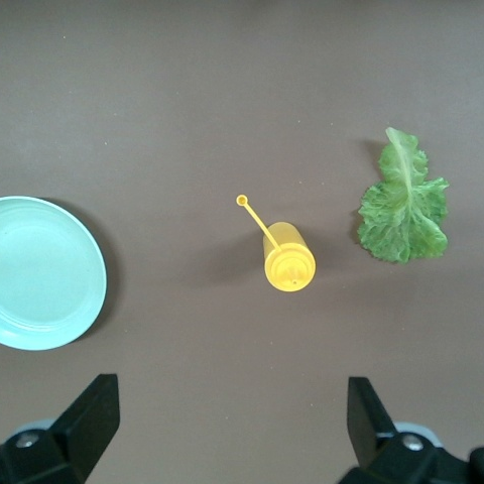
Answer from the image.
After a horizontal flip (left swapped with right), which half of the image would the green lettuce leaf be in, right or left?
(A) left
(B) right
=> A
Could the gripper sweep through the whole left half of the photo and hit the green lettuce leaf?
(A) yes
(B) no
=> B
Dragging the mint-green plate @ x=25, y=267 to the right in the image: toward the centre or away from the centre?
(A) toward the centre
(B) away from the centre
=> A
